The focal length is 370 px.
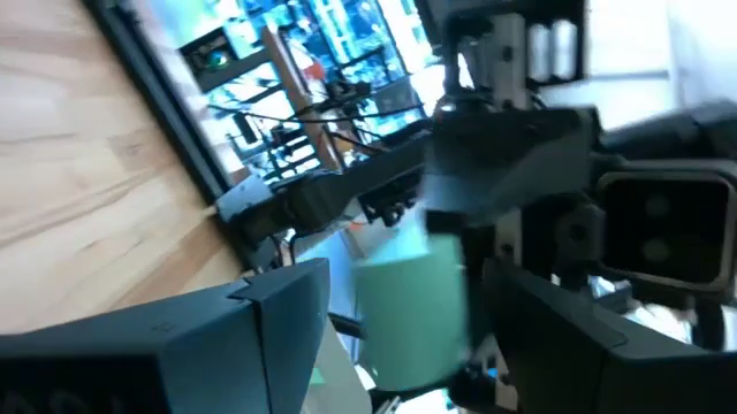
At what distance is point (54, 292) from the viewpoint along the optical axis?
0.27m

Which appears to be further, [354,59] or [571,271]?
[354,59]

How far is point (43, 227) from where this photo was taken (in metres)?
0.28

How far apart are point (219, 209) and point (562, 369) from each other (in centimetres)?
50.1

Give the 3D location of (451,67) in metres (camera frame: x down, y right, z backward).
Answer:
(-0.063, 0.035, -0.164)

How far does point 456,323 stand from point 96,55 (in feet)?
1.72

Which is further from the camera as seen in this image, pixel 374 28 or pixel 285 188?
pixel 374 28

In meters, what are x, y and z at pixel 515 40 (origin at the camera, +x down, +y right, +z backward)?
(-0.068, 0.057, -0.148)

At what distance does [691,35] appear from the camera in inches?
99.79

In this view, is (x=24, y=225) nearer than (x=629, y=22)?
Yes

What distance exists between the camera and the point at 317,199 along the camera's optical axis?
52.5 centimetres

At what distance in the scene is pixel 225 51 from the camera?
88.16 inches

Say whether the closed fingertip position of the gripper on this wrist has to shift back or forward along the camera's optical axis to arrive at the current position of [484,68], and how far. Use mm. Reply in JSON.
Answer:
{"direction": "forward", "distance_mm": 52}

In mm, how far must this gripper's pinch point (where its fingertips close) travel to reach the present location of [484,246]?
75

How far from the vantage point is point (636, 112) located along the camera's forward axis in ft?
10.41

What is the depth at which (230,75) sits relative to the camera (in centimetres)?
181.0

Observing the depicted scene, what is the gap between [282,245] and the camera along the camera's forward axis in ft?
2.08

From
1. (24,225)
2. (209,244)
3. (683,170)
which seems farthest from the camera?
(209,244)

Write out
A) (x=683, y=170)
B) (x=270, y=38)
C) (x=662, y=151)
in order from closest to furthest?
(x=683, y=170) → (x=662, y=151) → (x=270, y=38)

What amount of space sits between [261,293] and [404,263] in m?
0.03

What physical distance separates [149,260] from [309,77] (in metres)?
1.72

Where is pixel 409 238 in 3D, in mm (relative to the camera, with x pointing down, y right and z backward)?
(7, 10, -97)

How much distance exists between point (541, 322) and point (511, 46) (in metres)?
0.12

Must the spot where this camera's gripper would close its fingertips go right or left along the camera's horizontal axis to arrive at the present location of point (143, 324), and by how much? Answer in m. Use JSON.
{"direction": "left", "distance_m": 0.042}

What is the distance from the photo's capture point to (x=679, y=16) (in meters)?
2.55

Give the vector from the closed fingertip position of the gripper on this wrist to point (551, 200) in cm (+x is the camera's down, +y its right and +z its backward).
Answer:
(-2.3, 6.5, -4.7)

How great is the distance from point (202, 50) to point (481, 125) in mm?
2498
